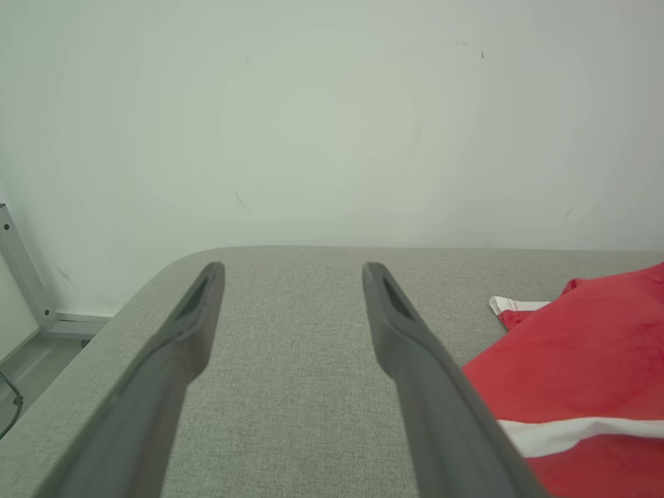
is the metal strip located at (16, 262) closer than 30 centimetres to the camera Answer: No.
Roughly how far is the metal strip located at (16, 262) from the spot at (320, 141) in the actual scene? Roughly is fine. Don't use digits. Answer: Sixty-five centimetres.
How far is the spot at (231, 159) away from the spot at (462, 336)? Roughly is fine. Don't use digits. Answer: Forty-five centimetres.
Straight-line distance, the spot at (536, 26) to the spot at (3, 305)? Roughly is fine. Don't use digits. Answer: One hundred three centimetres.
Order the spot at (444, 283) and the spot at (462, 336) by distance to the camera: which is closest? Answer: The spot at (462, 336).
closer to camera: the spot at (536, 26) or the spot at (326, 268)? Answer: The spot at (326, 268).
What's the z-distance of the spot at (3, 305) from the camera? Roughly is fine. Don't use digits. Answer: Sixty centimetres.
